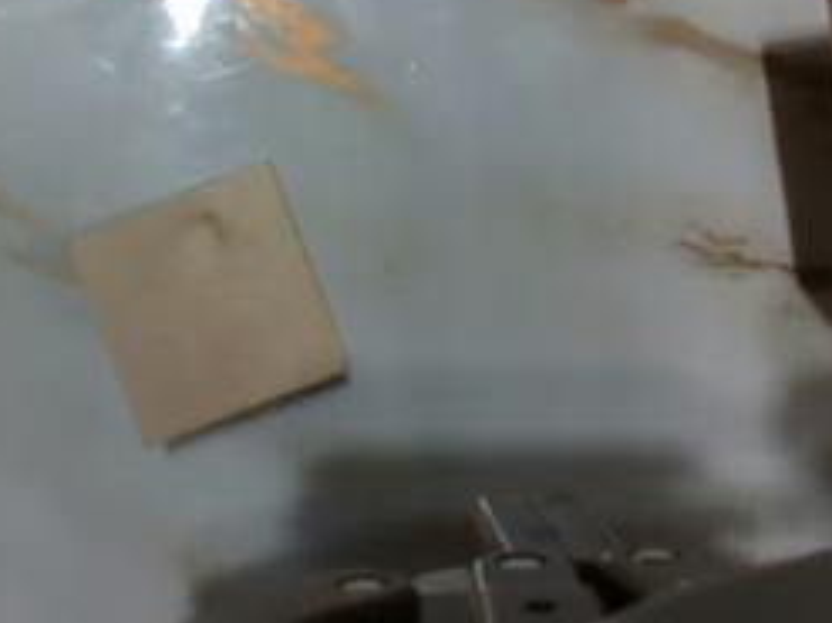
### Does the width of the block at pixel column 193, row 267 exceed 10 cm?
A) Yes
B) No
B

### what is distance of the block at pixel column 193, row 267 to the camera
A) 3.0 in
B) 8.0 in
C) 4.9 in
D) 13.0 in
D

